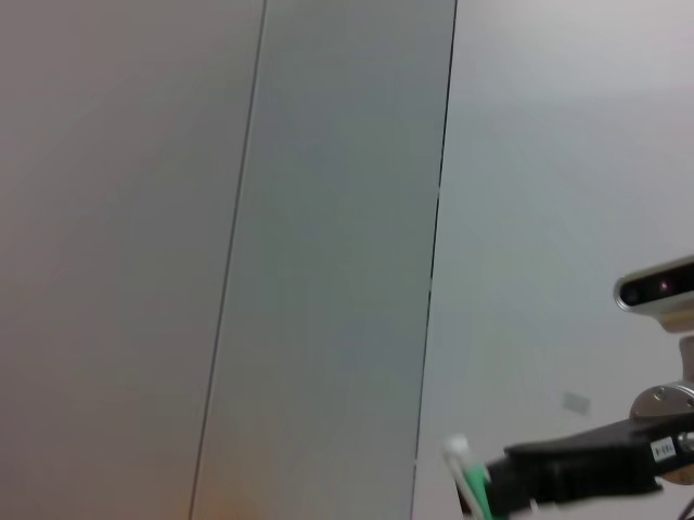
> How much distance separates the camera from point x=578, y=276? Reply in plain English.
Point x=578, y=276 sits 82.5 cm from the camera.
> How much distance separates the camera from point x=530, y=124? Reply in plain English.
Point x=530, y=124 sits 90.3 cm from the camera.
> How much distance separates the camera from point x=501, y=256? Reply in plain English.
Point x=501, y=256 sits 87.5 cm from the camera.
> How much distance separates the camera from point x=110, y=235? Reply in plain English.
Point x=110, y=235 sits 47.2 cm from the camera.
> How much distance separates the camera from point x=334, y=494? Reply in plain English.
Point x=334, y=494 sits 69.5 cm from the camera.
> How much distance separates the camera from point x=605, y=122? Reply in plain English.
Point x=605, y=122 sits 85.7 cm from the camera.
